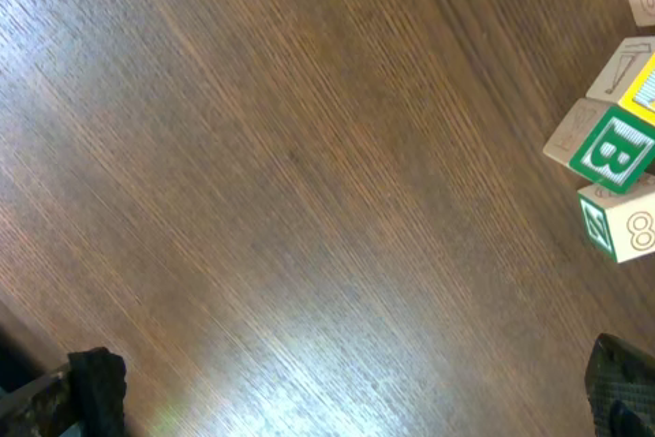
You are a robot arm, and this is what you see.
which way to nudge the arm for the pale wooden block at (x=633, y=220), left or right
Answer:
Right.
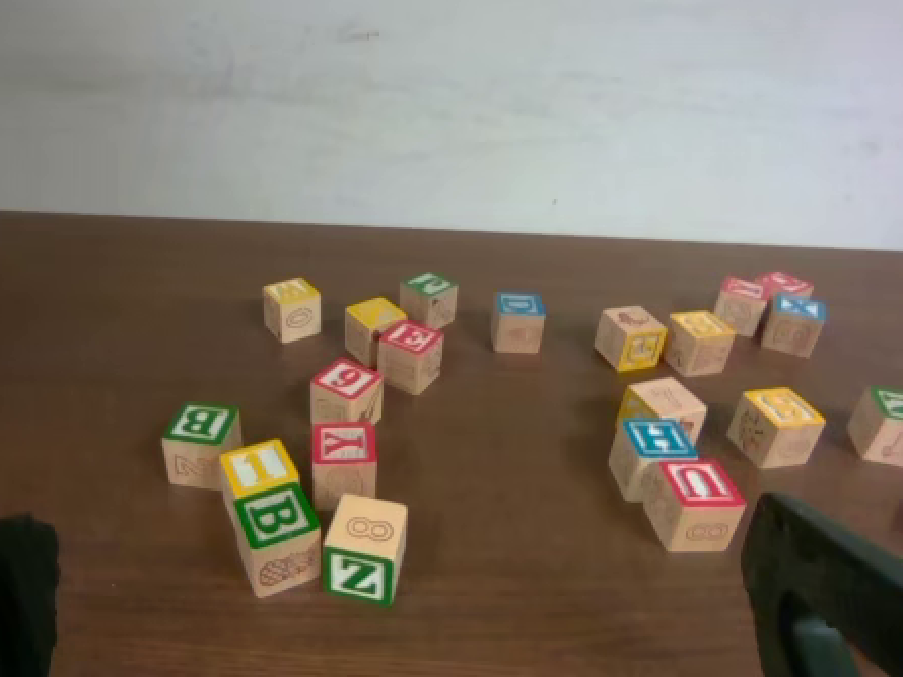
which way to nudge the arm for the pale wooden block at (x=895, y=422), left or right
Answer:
Right.
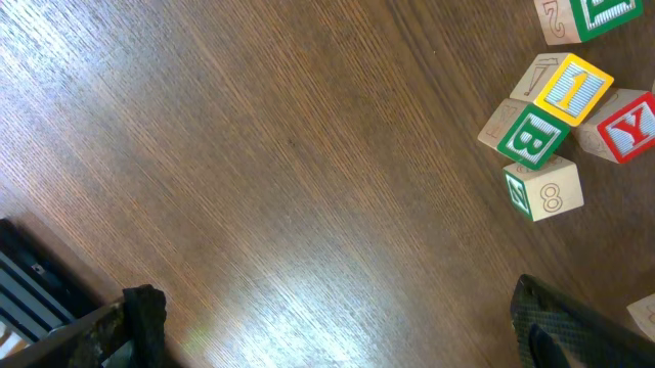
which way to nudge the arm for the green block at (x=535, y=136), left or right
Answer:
Right.
